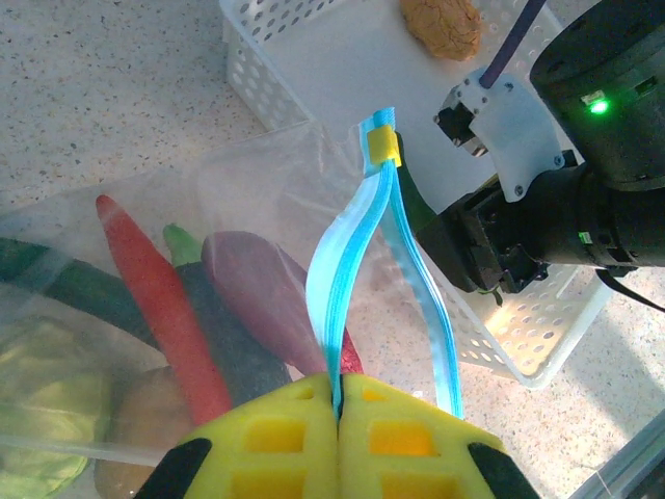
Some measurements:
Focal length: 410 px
**If I drew a straight line from the light-blue zipper at <354, 259> to the red chili at <165, 313>, how long would it be? (in millimetres) A rough figure will do.**
185

**What's the straight distance from the spot at <84, 470> over to the light-green cabbage at <48, 406>? (in millimetres) A rough figure will do.**
41

**If I'm looking through this camera, how far away is the light-blue zipper at <354, 259>? (in millimetres) A rough figure will do.**
95

**Tell me how far it is between the spot at <208, 213> and the spot at <431, 89>. (in millimetres) A rough figure will do.**
243

**Not the pixel distance, the real one: how far is the spot at <121, 401> from the spot at <420, 94>? (in millimetres) A rough figure will do.**
349

**distance camera the red chili at <165, 313>
(in millimetres) A rough figure will do.**
243

**What's nearer the camera in this picture, the spot at <431, 89> or the light-green cabbage at <48, 406>?**
light-green cabbage at <48, 406>

**How far does the spot at <121, 401> lie from the point of view of this shot? (in millimetres) A rough figure will do.**
241

